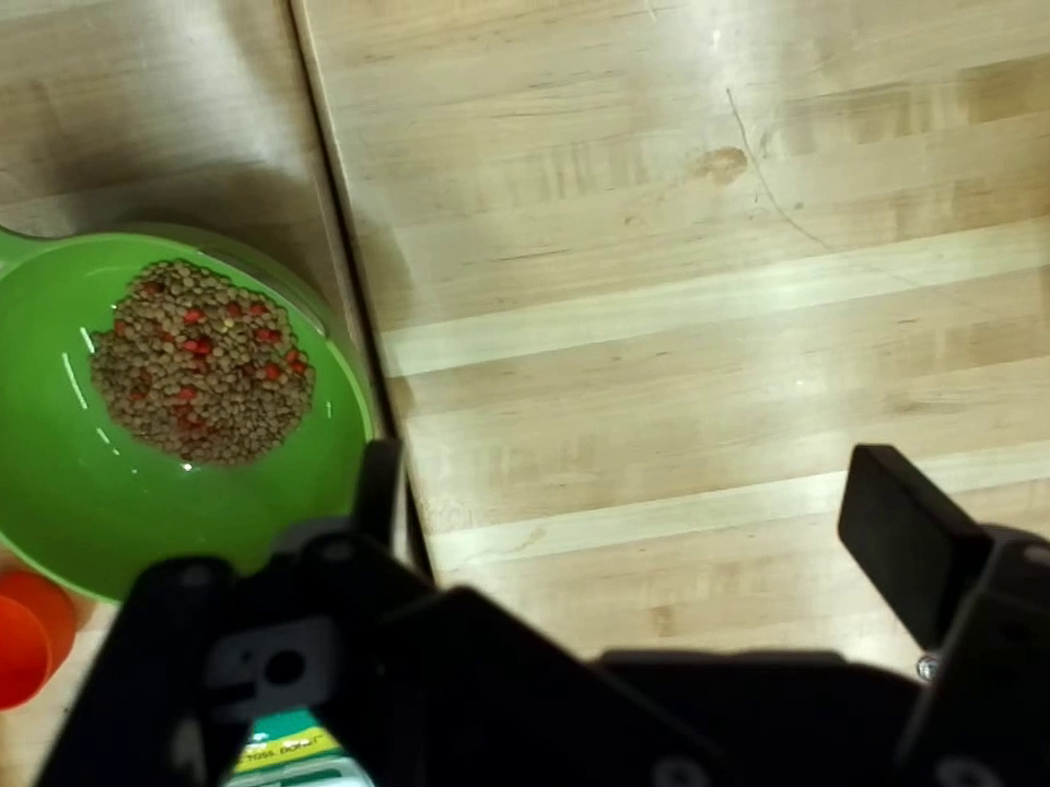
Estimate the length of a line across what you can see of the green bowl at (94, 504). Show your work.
Real size ≈ 17.1 cm
Edge pixels: (94, 595), (129, 232)
Apparent size = √((129 - 94)² + (595 - 232)²) = 365 px
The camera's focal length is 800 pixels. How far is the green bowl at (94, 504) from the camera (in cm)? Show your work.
Depth = focal length · real size / apparent size = 800 · 17.1 / 365 = 37.5 cm
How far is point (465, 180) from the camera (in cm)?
39.1
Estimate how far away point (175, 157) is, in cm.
38.2
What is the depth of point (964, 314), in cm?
42.8
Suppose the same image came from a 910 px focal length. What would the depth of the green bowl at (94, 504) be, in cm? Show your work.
Depth = focal length · real size / apparent size = 910 · 17.1 / 365 = 42.6 cm
